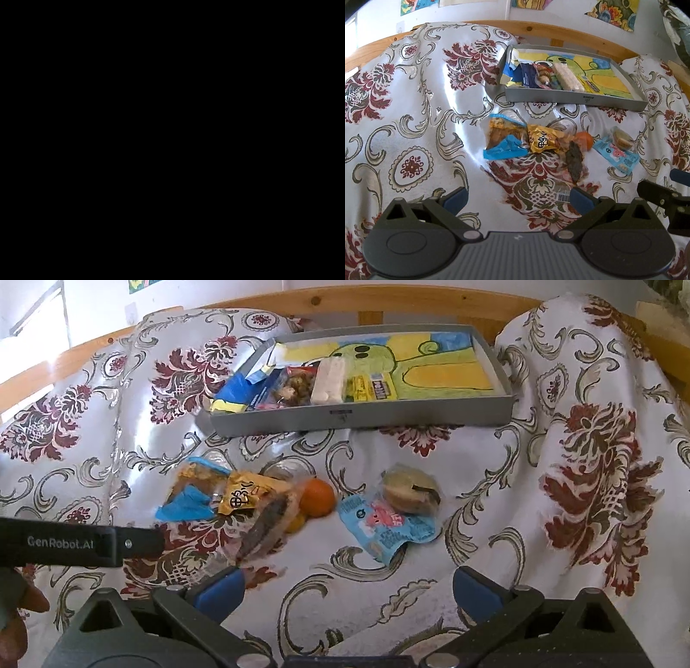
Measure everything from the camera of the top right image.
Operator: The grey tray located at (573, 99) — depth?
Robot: around 0.295m
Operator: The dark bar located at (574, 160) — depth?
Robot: around 0.232m
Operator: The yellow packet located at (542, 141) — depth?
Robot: around 0.265m
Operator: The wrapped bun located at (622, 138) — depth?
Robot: around 0.258m
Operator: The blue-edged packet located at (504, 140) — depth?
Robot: around 0.246m
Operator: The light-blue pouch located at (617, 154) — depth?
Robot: around 0.253m
